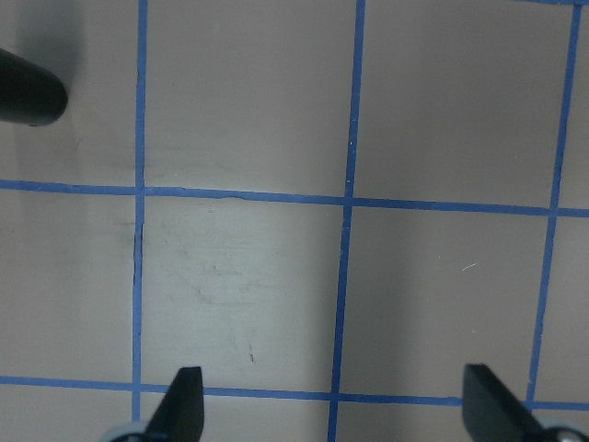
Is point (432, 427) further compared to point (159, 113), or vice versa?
point (432, 427)

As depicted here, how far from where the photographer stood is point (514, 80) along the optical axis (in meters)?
0.481

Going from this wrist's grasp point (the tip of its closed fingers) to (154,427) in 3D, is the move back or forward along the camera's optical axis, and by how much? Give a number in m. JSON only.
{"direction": "back", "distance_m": 0.050}

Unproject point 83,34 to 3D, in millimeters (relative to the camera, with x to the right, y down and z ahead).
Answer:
(-239, -206, 470)

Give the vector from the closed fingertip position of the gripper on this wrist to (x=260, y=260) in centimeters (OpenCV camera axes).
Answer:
(-5.6, -1.2, 33.9)

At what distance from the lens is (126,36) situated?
47.1 cm

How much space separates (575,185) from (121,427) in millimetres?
613

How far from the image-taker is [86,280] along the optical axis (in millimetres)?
498

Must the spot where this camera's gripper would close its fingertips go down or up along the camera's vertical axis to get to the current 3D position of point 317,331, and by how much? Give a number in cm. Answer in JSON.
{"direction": "down", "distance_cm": 7.4}

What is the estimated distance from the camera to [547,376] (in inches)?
20.40

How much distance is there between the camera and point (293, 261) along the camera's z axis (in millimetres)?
500

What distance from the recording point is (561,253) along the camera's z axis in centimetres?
50.3

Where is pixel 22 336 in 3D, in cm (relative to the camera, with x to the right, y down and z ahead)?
(-32.8, 13.8, 50.4)

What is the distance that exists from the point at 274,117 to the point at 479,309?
1.085 feet

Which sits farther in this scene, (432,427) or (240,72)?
(432,427)

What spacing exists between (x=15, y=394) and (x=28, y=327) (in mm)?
87

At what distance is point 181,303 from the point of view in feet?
1.650

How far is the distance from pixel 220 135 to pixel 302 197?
11.7 centimetres

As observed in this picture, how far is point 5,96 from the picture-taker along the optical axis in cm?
37.7

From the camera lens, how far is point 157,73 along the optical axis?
18.72 inches

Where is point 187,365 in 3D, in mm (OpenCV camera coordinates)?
(-133, 174, 511)

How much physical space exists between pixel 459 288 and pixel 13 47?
1.900 feet

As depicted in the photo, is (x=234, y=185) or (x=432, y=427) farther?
(x=432, y=427)

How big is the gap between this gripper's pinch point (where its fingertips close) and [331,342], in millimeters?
361

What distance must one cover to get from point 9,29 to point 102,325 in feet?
1.147
